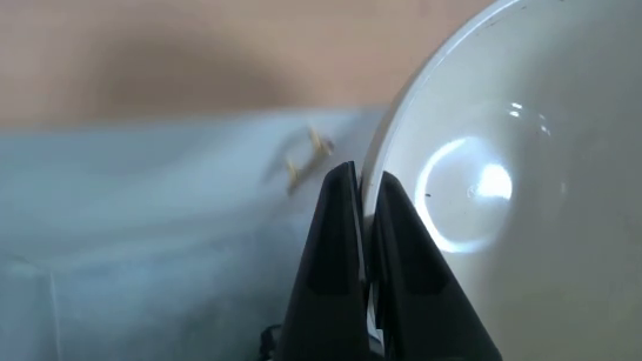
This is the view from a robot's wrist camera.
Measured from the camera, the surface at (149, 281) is 87.1 centimeters away.
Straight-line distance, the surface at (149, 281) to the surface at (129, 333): 11.5 centimeters.
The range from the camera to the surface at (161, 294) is 87.4 centimeters.
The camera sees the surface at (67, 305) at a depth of 80.3 centimeters.
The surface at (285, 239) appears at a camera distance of 102.2 centimeters.
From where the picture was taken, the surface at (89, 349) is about 80.0 centimeters away.
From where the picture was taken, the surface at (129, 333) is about 83.3 centimeters away.
